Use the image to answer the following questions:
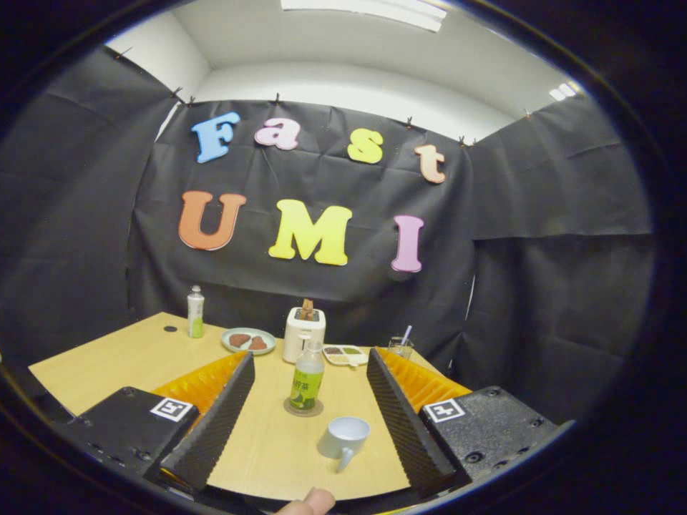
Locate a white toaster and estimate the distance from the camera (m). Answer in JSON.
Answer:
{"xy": [302, 327], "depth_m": 0.635}

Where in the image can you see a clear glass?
[401, 347]

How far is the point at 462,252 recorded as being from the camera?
1.10 meters

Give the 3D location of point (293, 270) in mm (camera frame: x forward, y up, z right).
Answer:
(950, -60, -207)

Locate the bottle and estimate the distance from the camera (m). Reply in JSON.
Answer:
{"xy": [307, 380], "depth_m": 0.395}

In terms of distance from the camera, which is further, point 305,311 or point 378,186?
point 378,186

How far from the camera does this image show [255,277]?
2.985 ft

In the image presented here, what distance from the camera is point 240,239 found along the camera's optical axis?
2.989 feet

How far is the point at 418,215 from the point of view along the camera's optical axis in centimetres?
108.1

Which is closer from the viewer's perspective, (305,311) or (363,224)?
(305,311)

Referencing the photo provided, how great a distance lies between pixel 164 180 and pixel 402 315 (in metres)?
1.37

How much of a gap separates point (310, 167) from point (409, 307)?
2.905 feet

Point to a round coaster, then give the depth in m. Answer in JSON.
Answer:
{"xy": [310, 413], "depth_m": 0.393}

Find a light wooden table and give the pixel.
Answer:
[107, 357]

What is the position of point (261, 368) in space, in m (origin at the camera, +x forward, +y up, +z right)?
(0.561, -0.370, -0.224)

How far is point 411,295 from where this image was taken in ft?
3.44

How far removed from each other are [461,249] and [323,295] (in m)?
0.76

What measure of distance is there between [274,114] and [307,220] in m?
0.76

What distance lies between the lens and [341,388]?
53.0cm

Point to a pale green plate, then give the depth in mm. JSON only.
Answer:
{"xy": [247, 340], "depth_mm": 707}

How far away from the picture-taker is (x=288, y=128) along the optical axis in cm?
100.0

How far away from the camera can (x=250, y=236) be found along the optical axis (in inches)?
36.33
